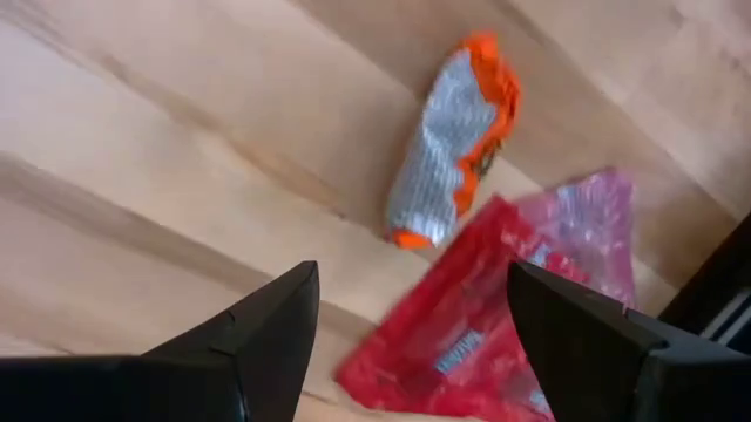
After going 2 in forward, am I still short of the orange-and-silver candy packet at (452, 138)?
no
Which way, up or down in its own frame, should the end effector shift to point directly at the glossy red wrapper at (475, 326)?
down
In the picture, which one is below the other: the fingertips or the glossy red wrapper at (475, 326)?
the glossy red wrapper at (475, 326)
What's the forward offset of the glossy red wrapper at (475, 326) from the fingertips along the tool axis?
0.042 m
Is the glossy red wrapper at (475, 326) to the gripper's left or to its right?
right
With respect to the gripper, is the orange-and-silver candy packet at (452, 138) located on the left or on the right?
right
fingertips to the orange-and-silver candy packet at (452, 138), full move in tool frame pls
right: 0.013 m, then up: 0.033 m, then forward: 0.034 m
